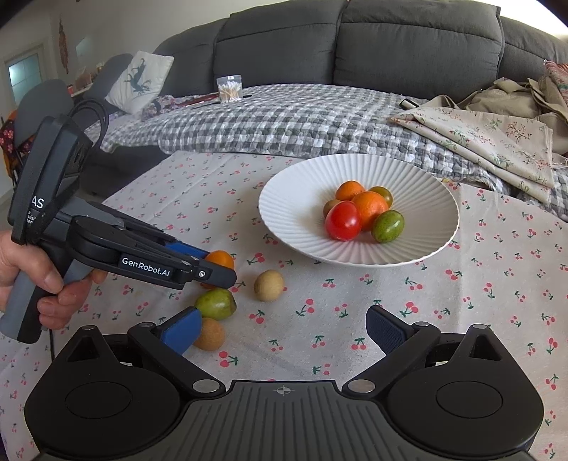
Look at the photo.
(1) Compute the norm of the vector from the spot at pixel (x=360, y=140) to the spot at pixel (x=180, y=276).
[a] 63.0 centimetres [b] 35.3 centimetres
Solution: b
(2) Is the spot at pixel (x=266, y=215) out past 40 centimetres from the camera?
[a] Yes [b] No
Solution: b
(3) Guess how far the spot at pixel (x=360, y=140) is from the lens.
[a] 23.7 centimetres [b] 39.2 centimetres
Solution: b
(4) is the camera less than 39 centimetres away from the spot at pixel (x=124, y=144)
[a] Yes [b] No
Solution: b
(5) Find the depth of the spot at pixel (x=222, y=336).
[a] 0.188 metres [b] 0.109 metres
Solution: a
